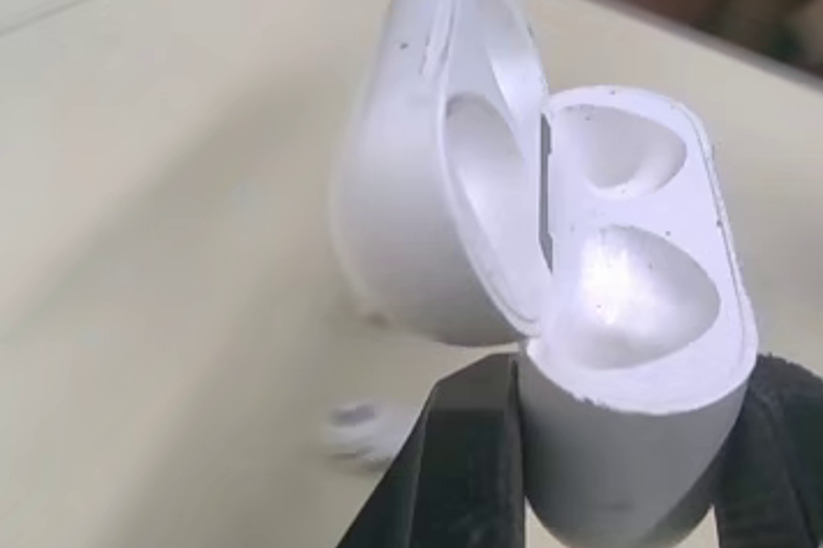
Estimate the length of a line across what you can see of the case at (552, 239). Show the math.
Physical size ≈ 4.6 cm
Endpoints: (382, 35), (723, 443)
Size in pixels = √((723 - 382)² + (443 - 35)²) = 532 px
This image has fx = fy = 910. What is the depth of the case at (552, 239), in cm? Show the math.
Depth = focal length · physical size / size in pixels = 910 · 4.6 / 532 = 7.9 cm
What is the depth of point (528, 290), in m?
0.08
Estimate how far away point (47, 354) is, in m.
0.20
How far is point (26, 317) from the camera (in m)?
0.21
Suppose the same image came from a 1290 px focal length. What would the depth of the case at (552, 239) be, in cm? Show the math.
Depth = focal length · physical size / size in pixels = 1290 · 4.6 / 532 = 11.2 cm
